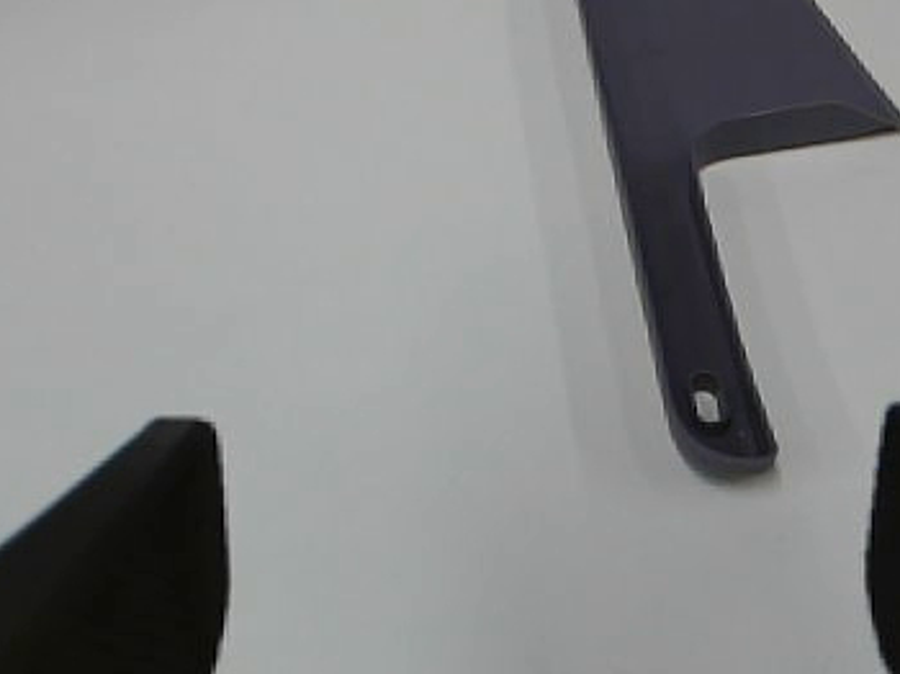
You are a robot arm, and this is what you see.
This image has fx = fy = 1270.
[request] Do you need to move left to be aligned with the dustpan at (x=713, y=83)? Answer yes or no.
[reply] No
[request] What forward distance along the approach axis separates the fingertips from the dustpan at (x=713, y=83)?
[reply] 38.8cm
